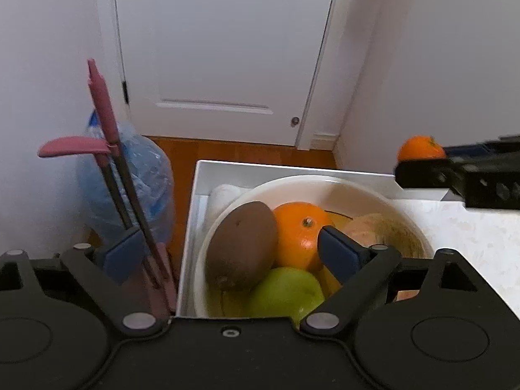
- farther one between the brown kiwi located at (243, 245) and the bowl: The bowl.
- the brown kiwi located at (243, 245) physical width: 42 millimeters.
- camera-to-green apple distance: 172 millimeters.
